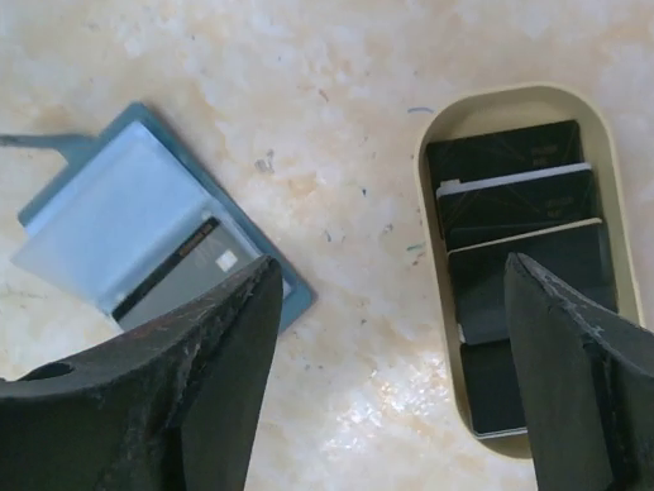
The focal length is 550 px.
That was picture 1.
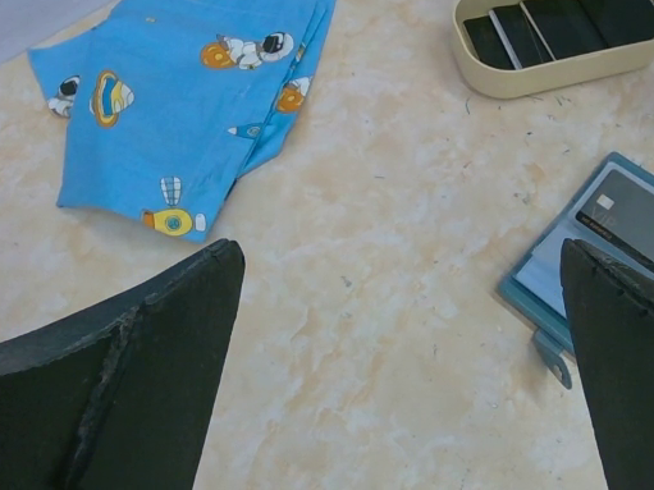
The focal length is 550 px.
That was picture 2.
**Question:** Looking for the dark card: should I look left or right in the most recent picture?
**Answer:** right

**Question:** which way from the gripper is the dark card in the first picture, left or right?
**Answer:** right

